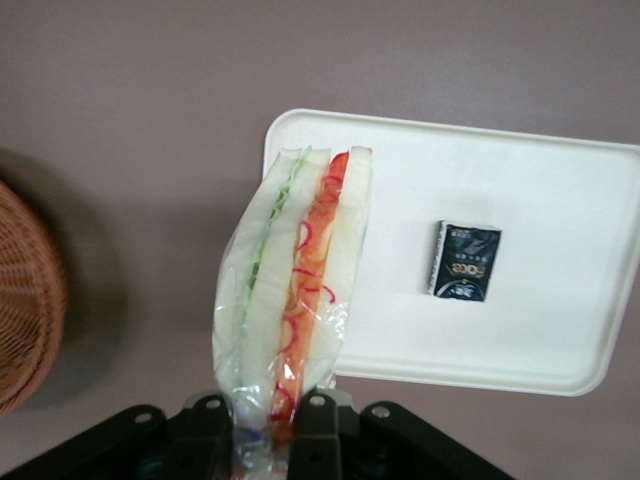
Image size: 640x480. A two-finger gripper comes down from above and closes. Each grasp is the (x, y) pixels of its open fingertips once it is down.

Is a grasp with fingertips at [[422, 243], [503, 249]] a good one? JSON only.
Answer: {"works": true}

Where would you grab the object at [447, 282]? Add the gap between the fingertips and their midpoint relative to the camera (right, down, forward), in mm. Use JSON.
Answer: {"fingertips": [[422, 255], [497, 263]], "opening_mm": 77, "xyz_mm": [140, 15, 394]}

